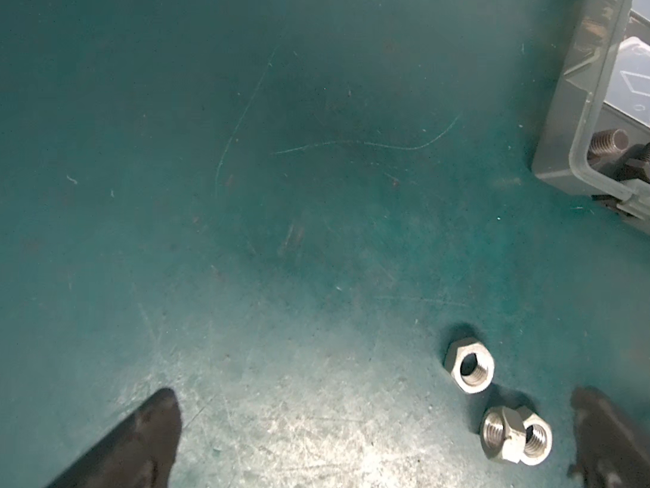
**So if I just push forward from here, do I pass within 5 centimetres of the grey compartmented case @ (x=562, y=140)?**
no

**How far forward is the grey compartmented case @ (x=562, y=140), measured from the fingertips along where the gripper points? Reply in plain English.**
Only counting the approach direction, the grey compartmented case @ (x=562, y=140) is forward of the fingertip plane by 14.2 centimetres.

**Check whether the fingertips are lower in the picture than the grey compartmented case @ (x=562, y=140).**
Yes.

